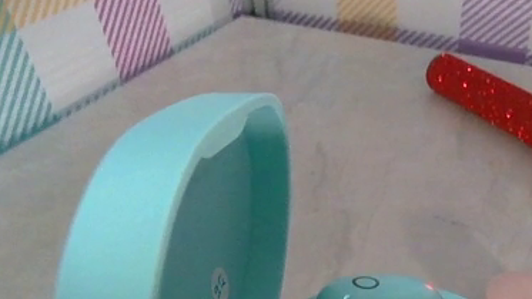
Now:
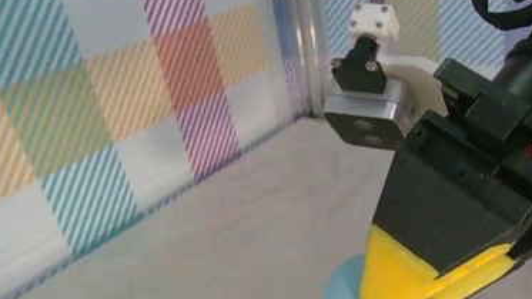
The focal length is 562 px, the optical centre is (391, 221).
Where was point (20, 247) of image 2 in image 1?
out of view
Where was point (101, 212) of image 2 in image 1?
[8, 112]
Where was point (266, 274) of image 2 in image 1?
hidden
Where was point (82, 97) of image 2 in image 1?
out of view
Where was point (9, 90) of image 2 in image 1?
out of view
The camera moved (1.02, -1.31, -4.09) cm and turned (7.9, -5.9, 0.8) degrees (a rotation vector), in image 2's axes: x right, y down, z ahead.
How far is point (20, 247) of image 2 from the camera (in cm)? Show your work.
Match in image 1: out of view, so can't triangulate
Depth ~ 51.5 cm
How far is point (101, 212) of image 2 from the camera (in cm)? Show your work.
Match in image 1: (8, 112)
Lens distortion: too large to triangulate
Depth ~ 58.6 cm
